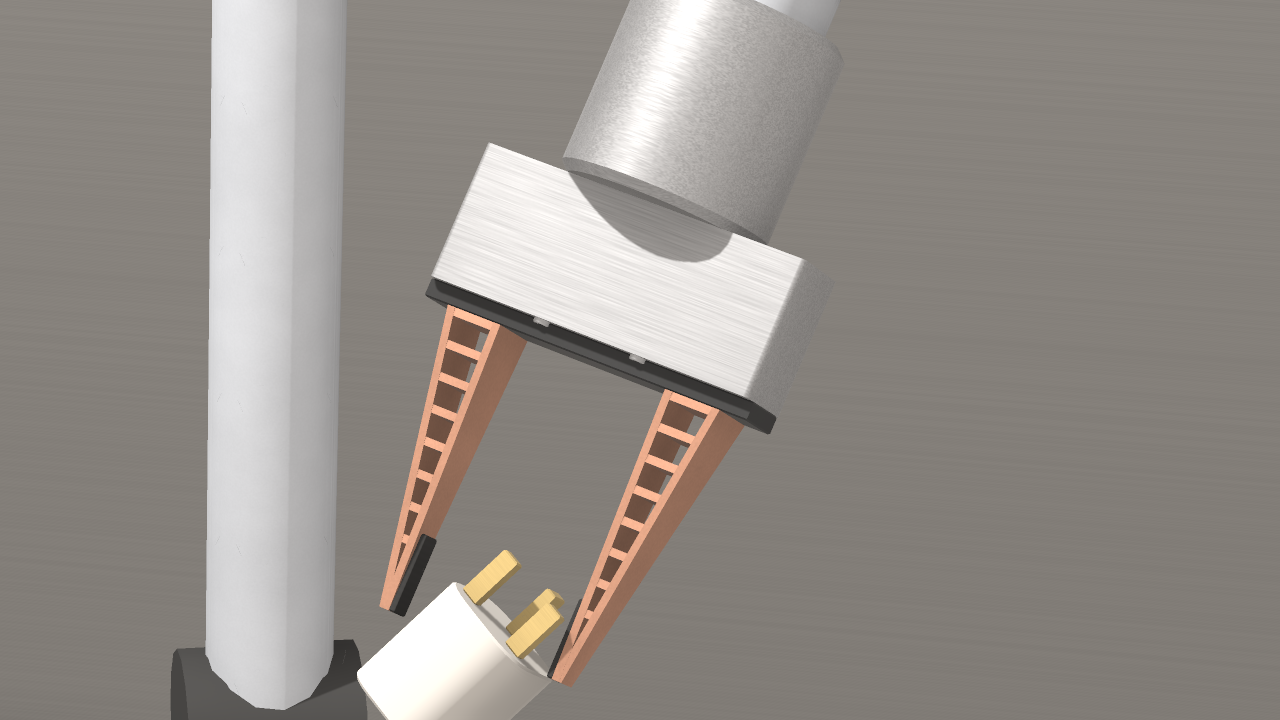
Question: Tell me how far into the scene pixel 1171,597 sits, measured from the camera.
A) 107 cm
B) 239 cm
C) 357 cm
D) 160 cm
Answer: B) 239 cm

Question: I'd like the distance from the camera to pixel 671,0.
A) 291 cm
B) 154 cm
C) 549 cm
D) 82 cm
Answer: B) 154 cm

Question: Could you tell me how far apart pixel 644,514 and the charger @ 465,654 really are?
A) 15 cm
B) 3 cm
C) 31 cm
D) 7 cm
Answer: D) 7 cm

Question: In the actual world, pixel 1171,597 is how far from pixel 668,552?
A) 4 cm
B) 24 cm
C) 13 cm
D) 7 cm
Answer: B) 24 cm

